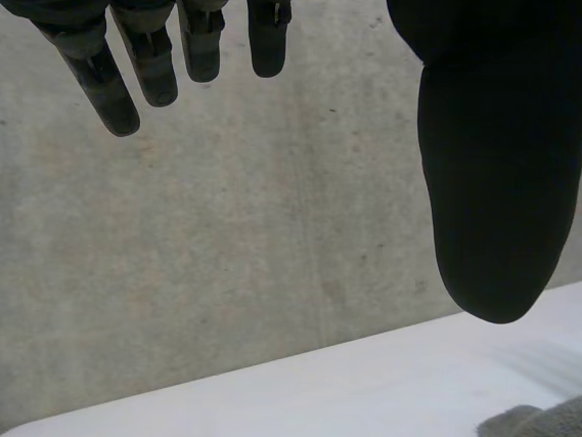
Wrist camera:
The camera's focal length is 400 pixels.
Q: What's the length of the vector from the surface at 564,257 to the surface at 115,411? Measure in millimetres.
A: 933 millimetres
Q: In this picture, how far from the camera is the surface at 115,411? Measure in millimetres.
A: 619 millimetres
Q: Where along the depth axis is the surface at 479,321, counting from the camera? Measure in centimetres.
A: 75.2 centimetres
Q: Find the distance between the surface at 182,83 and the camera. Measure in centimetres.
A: 65.0 centimetres
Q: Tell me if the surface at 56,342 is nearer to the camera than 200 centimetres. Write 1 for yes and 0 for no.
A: 1
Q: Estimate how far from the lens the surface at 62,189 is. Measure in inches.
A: 24.4 inches
